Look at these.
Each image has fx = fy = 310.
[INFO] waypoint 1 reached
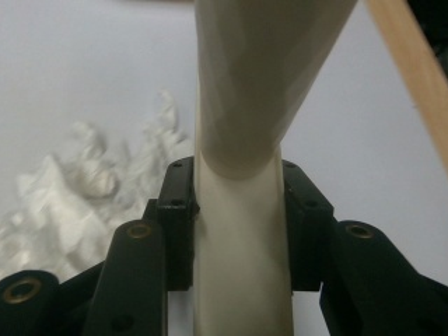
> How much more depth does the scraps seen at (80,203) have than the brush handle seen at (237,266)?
67 millimetres
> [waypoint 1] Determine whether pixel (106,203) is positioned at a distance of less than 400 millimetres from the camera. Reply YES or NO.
YES
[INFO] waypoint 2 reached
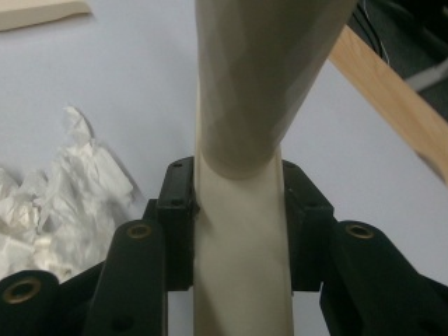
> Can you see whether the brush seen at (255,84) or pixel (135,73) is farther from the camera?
Pixel (135,73)
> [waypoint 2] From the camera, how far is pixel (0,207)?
156 millimetres
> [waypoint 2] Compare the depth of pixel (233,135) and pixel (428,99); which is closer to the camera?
Pixel (233,135)
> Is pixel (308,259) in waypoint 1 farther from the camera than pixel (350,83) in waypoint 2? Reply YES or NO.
NO
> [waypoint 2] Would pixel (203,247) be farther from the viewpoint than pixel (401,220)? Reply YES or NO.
NO
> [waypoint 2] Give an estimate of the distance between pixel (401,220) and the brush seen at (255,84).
239 millimetres
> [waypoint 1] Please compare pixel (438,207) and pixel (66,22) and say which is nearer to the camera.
Pixel (66,22)
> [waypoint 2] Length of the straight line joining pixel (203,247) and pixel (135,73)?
199 millimetres
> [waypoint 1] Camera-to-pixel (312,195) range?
85 millimetres
